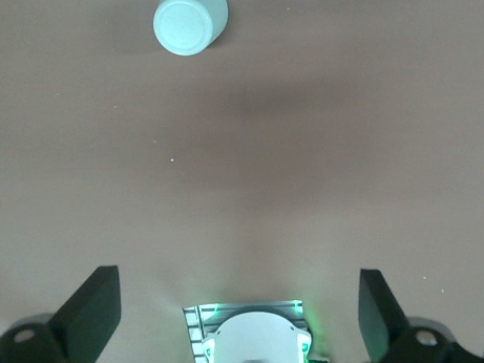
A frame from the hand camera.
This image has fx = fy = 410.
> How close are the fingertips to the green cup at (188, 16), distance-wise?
0.280 m
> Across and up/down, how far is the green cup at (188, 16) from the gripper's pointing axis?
left by 0.063 m, up by 0.141 m
